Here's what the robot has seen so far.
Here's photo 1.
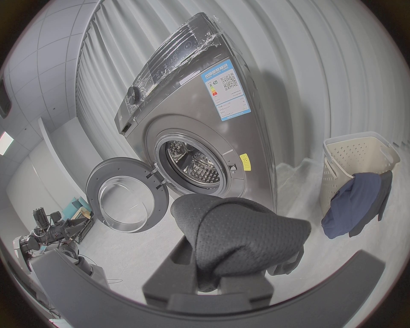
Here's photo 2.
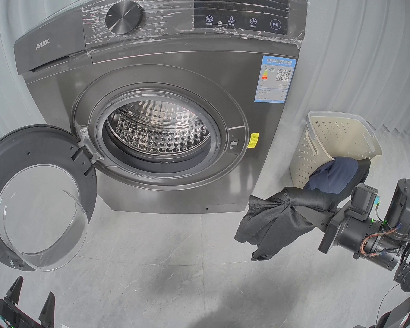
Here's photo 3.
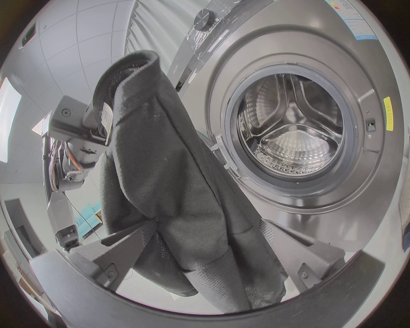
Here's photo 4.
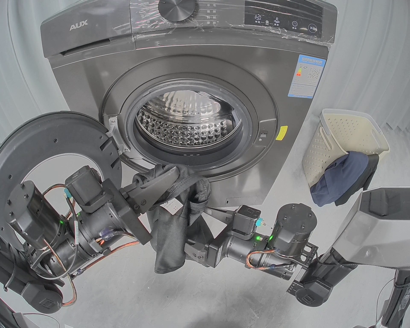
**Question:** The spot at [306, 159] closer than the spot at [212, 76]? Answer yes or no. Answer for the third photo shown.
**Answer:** no

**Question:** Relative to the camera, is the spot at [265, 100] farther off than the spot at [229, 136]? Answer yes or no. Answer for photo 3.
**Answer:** yes

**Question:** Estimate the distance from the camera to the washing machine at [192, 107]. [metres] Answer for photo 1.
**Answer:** It's 0.253 metres away.

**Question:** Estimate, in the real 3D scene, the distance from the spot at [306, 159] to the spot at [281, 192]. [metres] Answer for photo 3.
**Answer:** About 0.276 metres apart.

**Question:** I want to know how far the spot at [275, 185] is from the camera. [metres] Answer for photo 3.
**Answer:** The depth is 0.301 metres.

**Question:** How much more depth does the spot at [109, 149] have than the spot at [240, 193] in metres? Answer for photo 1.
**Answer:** It's 1.682 metres deeper.

